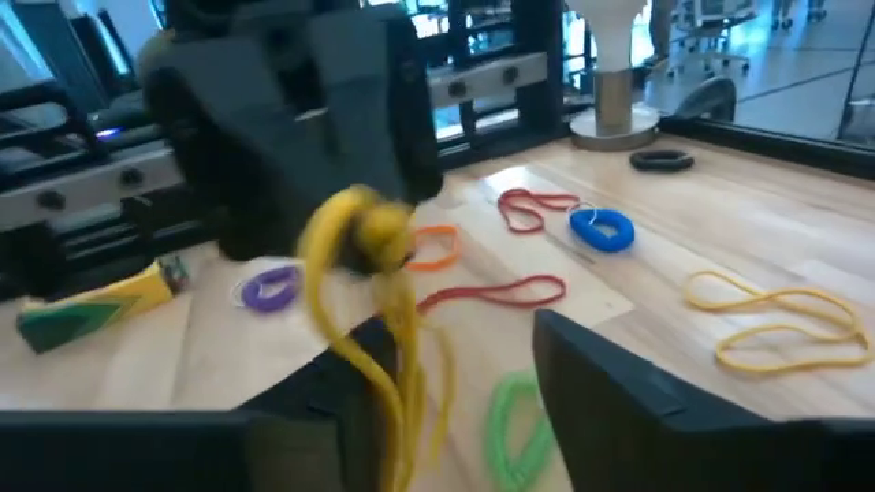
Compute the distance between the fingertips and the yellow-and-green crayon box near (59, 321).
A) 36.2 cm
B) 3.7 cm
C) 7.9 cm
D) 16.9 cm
A)
